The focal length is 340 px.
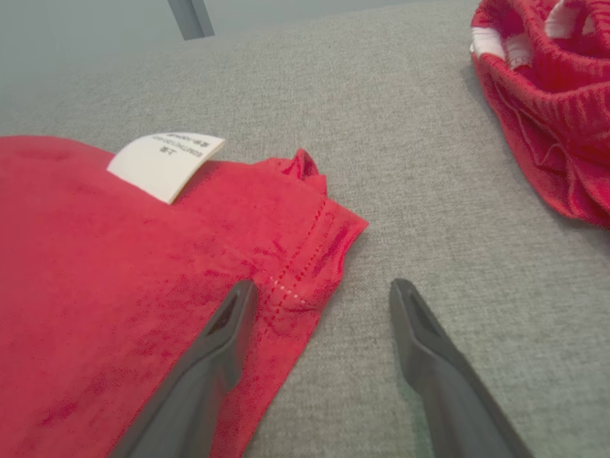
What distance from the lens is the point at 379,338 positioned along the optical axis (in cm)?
9.5

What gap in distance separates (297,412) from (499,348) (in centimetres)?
5.9

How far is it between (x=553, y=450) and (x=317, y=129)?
0.480ft

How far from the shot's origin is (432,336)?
0.08 metres

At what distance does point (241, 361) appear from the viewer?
0.274 ft

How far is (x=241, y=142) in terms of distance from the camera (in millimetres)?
166

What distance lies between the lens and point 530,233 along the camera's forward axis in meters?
0.11

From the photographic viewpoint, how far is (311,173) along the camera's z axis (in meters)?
0.13

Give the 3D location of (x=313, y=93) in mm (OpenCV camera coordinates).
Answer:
(4, -73, 189)

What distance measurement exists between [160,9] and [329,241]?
0.64m

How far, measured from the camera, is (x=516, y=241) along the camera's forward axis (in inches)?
4.33

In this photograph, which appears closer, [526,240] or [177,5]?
[526,240]

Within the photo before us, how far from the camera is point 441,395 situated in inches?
2.56

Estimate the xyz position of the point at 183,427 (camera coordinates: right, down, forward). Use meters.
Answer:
(-0.023, 0.037, 0.059)

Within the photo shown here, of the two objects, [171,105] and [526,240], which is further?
[171,105]

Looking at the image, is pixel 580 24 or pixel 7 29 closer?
pixel 580 24

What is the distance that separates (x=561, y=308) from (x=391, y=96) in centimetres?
12.7

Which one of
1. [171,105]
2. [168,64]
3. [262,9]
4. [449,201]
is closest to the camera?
[449,201]

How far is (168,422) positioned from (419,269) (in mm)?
82

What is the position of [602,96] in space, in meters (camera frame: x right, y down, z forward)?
(0.083, -0.037, 0.092)

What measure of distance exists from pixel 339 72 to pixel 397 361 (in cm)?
17.0

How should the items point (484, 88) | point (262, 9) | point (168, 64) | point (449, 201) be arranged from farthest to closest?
point (262, 9) → point (168, 64) → point (484, 88) → point (449, 201)

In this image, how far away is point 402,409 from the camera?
3.28 inches
